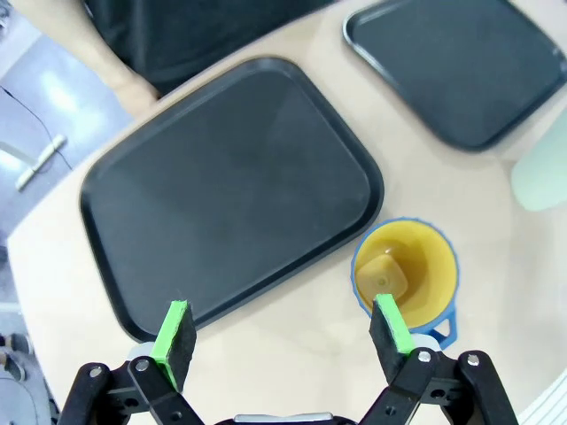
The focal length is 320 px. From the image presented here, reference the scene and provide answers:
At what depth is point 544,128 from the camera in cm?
32.3

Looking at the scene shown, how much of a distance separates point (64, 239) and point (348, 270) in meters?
0.39

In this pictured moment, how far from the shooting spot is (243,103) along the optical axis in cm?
38.3

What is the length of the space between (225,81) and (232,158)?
0.371 ft

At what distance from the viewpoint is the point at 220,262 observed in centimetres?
34.1

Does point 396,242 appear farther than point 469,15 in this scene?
No

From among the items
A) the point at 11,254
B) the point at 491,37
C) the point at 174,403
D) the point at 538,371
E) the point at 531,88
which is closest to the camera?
the point at 174,403

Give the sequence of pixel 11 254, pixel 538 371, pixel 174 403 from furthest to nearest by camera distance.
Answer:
pixel 11 254, pixel 538 371, pixel 174 403

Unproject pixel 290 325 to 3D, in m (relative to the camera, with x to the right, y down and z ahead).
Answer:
(0.007, 0.111, 0.319)

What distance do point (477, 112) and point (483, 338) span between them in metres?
0.27

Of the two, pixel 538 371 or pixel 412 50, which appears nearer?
pixel 538 371

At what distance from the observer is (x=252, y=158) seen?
36.4 cm

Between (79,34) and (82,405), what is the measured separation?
0.50 m

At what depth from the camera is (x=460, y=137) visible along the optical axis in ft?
1.10

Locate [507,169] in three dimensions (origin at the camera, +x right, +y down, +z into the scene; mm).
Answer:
(272, -58, 321)

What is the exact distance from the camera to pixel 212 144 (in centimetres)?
37.6

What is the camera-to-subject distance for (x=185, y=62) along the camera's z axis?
0.45 metres

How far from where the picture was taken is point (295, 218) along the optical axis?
13.41 inches

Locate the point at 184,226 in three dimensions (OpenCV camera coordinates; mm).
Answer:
(-113, 10, 357)

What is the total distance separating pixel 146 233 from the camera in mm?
362

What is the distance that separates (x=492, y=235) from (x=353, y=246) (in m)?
0.16

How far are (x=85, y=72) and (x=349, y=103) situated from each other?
2.05m
